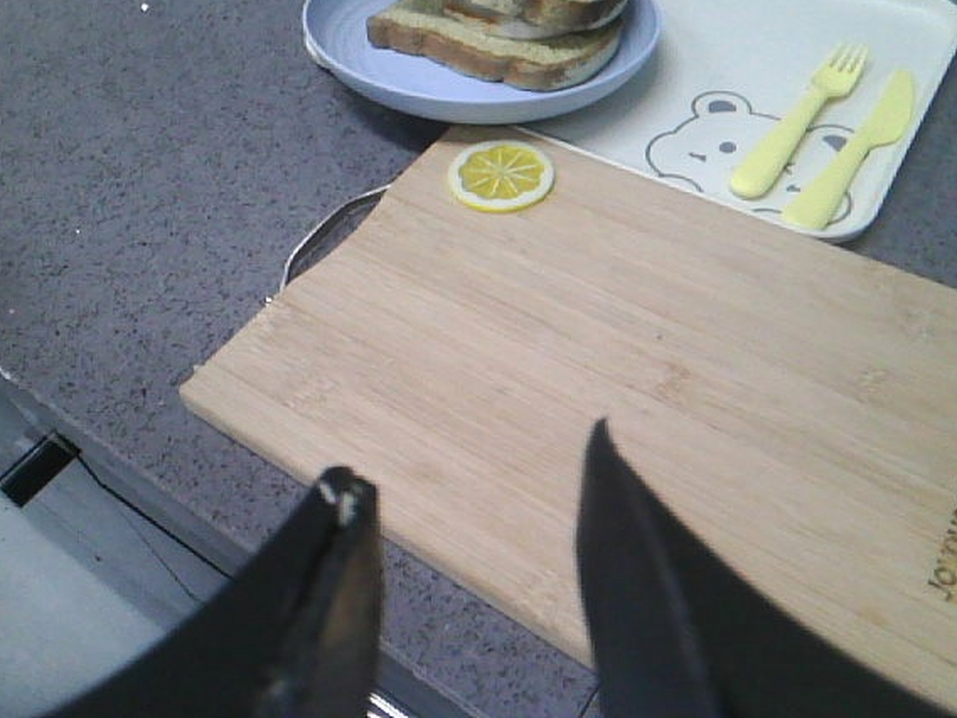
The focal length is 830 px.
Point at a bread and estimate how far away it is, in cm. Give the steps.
Pixel: (413, 26)
Opposite edges: (372, 18), (607, 60)
Size in pixels = √((607 − 372)² + (60 − 18)²) = 239 px
Real size ≈ 15.2 cm
Depth = focal length × real size ÷ size in pixels = 830 × 15.2 ÷ 239 = 52.8 cm
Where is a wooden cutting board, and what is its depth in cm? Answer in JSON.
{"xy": [802, 393], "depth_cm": 35.9}
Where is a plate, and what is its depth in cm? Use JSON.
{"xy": [383, 85], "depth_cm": 47.2}
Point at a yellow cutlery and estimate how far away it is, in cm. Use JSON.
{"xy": [809, 211], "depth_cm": 44.3}
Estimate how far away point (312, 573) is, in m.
0.084
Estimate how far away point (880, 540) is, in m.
0.315
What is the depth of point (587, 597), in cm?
10.6
